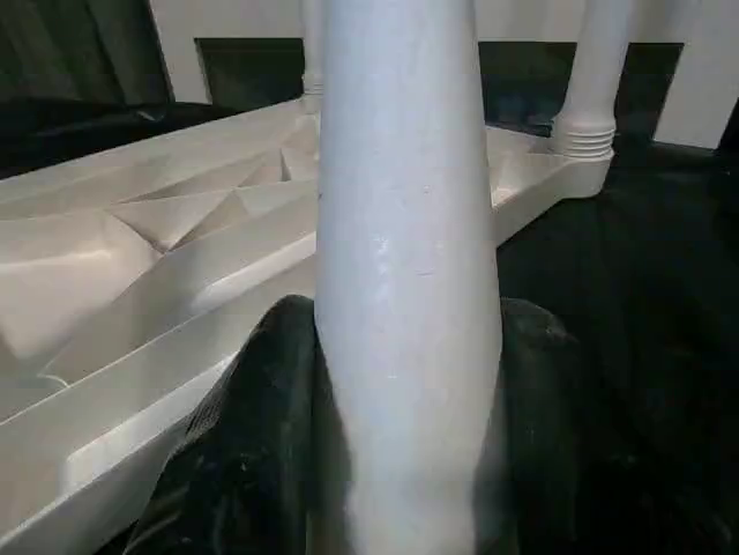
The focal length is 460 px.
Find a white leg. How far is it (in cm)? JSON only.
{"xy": [409, 306], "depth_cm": 8.5}
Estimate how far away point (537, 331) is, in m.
0.087
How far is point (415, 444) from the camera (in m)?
0.080
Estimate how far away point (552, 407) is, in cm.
7.2
